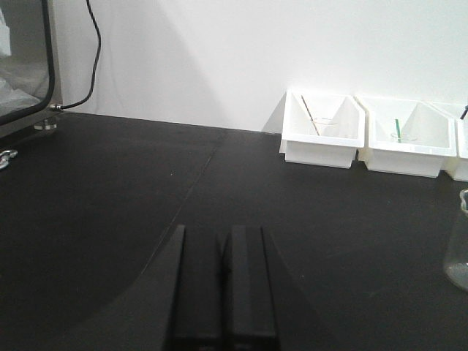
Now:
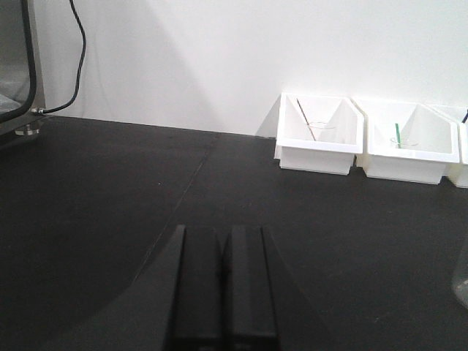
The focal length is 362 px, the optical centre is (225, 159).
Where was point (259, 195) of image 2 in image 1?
[266, 186]
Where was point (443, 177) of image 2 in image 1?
[441, 171]
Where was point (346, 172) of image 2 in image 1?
[349, 166]
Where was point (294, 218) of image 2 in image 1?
[298, 206]
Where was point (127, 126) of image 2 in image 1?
[139, 122]
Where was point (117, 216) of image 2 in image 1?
[133, 203]
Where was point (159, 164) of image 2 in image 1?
[171, 157]
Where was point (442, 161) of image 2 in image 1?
[439, 155]
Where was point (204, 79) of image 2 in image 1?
[213, 77]
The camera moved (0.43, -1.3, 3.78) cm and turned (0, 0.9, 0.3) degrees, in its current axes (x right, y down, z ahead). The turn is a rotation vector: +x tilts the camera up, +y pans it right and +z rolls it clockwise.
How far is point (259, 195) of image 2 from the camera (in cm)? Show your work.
Match in image 1: (266, 186)
Lens distortion: small
Without the rotation = (266, 186) rotated by (0, -0.9, -0.3) degrees = (260, 186)
Shift in y = 186 - 195 = -9 px, too small to triangulate
Depth by eye ≈ 59.1 cm
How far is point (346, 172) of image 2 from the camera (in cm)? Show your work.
Match in image 1: (349, 166)
Lens distortion: small
Without the rotation = (349, 166) rotated by (0, -0.9, -0.3) degrees = (343, 165)
Shift in y = 165 - 172 = -7 px, too small to triangulate
Depth by eye ≈ 69.3 cm
